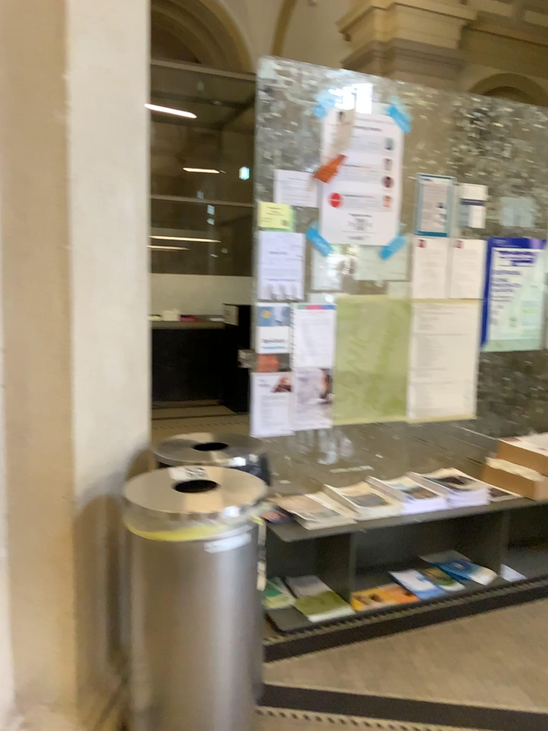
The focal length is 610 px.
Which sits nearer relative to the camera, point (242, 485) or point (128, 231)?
point (242, 485)

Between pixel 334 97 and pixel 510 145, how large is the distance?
3.44ft

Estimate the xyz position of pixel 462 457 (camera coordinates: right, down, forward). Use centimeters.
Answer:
(102, 51, 331)

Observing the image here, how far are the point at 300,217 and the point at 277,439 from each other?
1025 mm

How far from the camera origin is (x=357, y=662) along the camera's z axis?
2.34 meters

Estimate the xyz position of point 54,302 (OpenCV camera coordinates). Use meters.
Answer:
(-0.55, -0.15, 1.50)

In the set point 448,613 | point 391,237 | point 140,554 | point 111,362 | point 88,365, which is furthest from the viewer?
point 391,237

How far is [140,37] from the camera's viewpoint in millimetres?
1819

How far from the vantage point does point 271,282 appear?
2705 mm

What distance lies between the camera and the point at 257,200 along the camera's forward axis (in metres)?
2.66

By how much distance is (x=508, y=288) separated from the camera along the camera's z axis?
3.22 meters

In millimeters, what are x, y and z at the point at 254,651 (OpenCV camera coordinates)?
(-59, 799, 1684)

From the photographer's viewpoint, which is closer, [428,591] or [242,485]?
[242,485]

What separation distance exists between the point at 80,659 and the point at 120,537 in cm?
34

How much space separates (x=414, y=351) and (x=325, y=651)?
4.76 ft

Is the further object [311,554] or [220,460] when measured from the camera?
[311,554]

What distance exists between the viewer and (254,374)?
2.75 metres

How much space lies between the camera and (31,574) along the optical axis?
1591mm

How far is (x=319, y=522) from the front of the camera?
2570 millimetres

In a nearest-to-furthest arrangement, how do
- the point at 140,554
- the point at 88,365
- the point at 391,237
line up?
the point at 140,554, the point at 88,365, the point at 391,237

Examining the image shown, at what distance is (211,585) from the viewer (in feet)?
4.67

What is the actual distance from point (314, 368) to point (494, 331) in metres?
1.07

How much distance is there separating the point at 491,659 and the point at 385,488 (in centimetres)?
83
